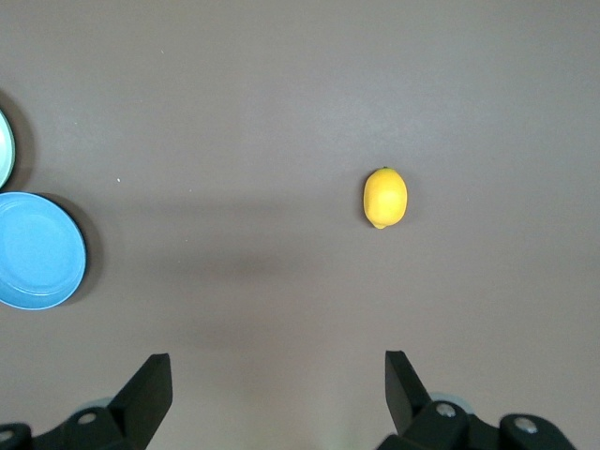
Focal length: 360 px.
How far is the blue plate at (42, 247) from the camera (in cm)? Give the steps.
True span ≈ 18.5 cm
Edges: (43, 198), (43, 308)
Span in the image = 308 - 198 = 110 px
Depth = focal length · true span / span in the image = 360 · 18.5 / 110 = 60.5 cm
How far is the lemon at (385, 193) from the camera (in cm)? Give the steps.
True span ≈ 8.6 cm
Edges: (385, 167), (385, 226)
Span in the image = 226 - 167 = 59 px
Depth = focal length · true span / span in the image = 360 · 8.6 / 59 = 52.5 cm
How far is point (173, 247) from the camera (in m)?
0.597
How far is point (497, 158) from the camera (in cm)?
55.2
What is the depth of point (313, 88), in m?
0.542
